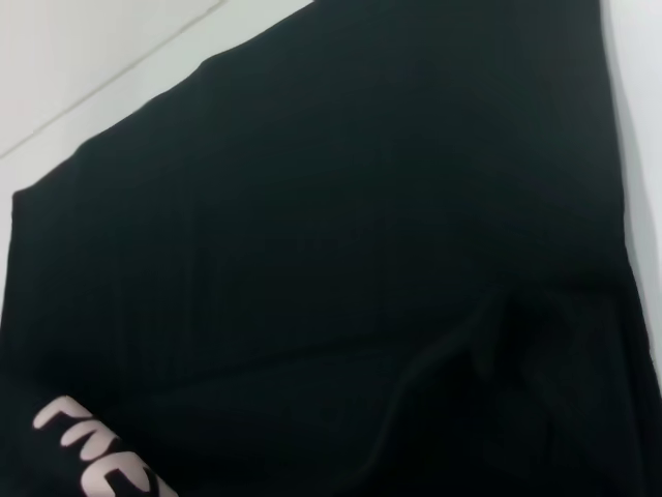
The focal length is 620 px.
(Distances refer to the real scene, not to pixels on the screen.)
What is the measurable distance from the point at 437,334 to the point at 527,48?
0.431ft

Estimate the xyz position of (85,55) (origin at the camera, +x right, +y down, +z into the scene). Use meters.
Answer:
(-0.222, -0.171, 0.557)

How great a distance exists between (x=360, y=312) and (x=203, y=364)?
11.4 centimetres

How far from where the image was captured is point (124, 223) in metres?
0.452

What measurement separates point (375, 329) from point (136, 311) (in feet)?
0.659

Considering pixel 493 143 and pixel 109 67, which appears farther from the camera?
pixel 109 67

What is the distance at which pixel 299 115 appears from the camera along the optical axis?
35.7 centimetres

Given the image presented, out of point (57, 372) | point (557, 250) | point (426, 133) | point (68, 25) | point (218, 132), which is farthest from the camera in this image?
point (68, 25)

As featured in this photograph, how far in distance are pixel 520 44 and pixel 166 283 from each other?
0.843 feet

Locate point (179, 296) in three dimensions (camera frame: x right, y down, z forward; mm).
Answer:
(-99, 29, 392)

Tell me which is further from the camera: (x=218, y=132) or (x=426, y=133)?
(x=218, y=132)

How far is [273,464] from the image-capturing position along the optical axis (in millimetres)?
317

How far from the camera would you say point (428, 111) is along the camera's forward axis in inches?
11.90

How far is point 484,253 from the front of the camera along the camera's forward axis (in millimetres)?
269

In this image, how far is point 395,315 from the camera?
11.25 inches

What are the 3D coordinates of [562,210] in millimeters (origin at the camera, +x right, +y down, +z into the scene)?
(90, -16, 252)

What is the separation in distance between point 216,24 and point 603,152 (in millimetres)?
284

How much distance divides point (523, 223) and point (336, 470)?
0.142 meters

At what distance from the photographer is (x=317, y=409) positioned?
0.306 meters

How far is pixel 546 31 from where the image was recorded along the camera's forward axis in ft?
0.891

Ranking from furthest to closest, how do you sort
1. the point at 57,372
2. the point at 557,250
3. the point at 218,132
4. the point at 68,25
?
the point at 68,25, the point at 57,372, the point at 218,132, the point at 557,250

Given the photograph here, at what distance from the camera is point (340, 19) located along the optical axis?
34.9 centimetres

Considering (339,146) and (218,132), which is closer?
(339,146)
